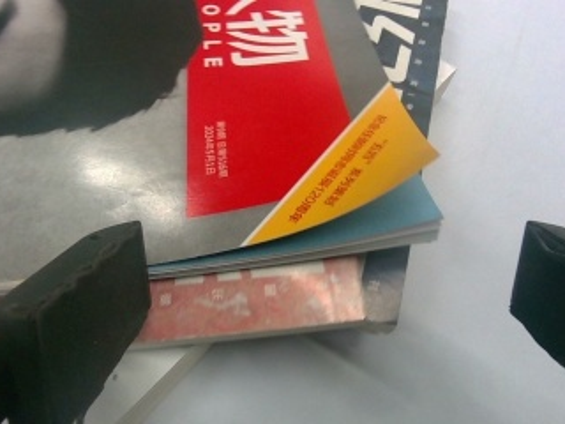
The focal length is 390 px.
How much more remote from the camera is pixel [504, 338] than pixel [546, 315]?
around 53 mm
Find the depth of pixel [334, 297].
around 98 mm
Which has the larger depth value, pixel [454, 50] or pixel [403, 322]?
pixel [454, 50]
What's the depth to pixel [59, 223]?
around 96 mm
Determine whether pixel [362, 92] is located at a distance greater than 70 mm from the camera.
yes
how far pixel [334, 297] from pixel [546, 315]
around 46 mm
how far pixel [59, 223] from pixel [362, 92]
around 96 mm
